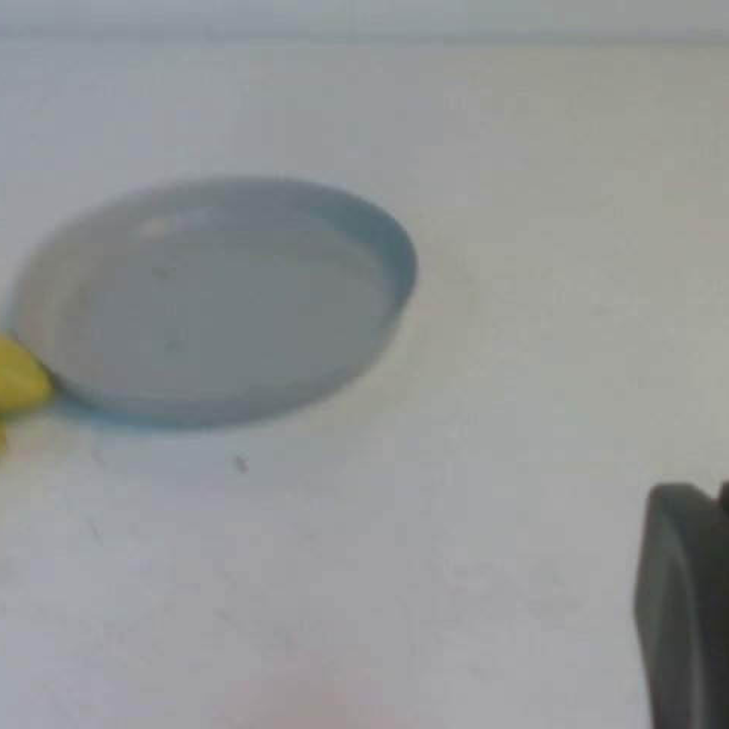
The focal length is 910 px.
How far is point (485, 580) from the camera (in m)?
0.326
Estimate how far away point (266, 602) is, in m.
0.324
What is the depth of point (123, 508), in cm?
36.1
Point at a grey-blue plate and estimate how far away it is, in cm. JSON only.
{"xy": [211, 296], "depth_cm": 46.5}
